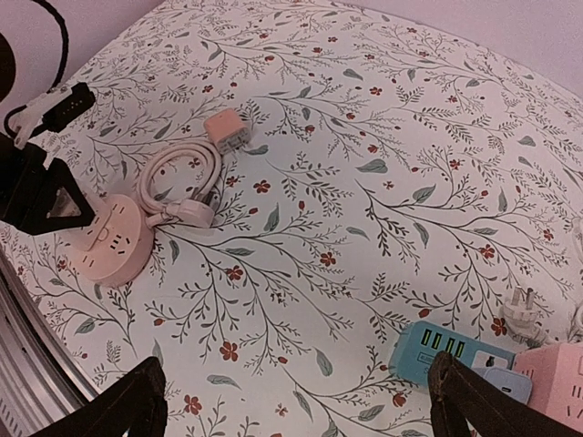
[request] Quick one: depth of the blue USB charger block seen at (x=422, y=339), in millimeters? A rough figure will do. Reply in plain English.
[reply] Roughly 214 mm from the viewpoint.
[request] is the blue USB charger block seen at (x=422, y=339) on the gripper's right side
True or false?
[reply] True
